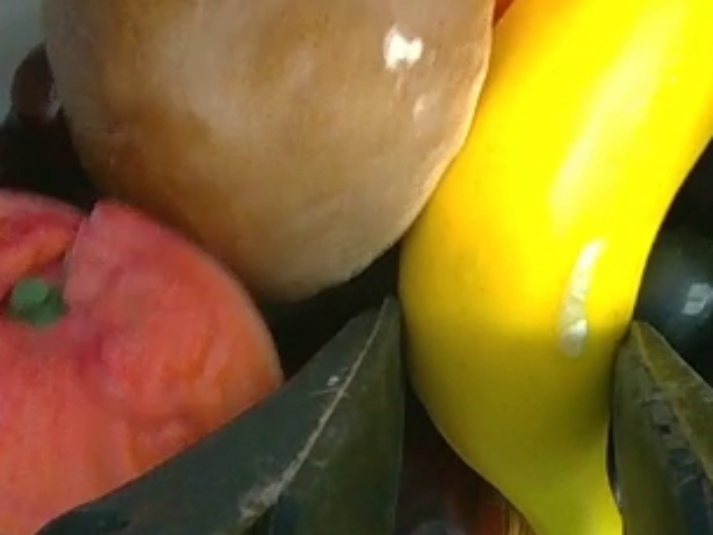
Prompt: camera-to-pixel (185, 178) minus camera-to-pixel (709, 410)?
(A) 11 cm (B) 3 cm (C) 6 cm (D) 21 cm
Response: (B)

Prompt: Tell me the distance between the camera and pixel (17, 26).
(A) 16 cm (B) 29 cm
Response: (A)

Prompt: How far is pixel (538, 103) from me, looking through this camera?
(A) 22 cm (B) 13 cm
Response: (B)

Prompt: which one closer to camera, pixel (136, 297) or pixel (564, 519)?
(A) pixel (136, 297) (B) pixel (564, 519)
Response: (A)

Prompt: how far pixel (185, 178) from pixel (136, 297)
(A) 1 cm (B) 2 cm
Response: (B)

Prompt: depth from camera for pixel (363, 99)
(A) 13 cm (B) 4 cm (C) 7 cm (D) 2 cm
Response: (A)

Prompt: what's the real distance pixel (538, 103) to pixel (564, 519)
(A) 20 cm (B) 6 cm (C) 11 cm (D) 3 cm
Response: (B)

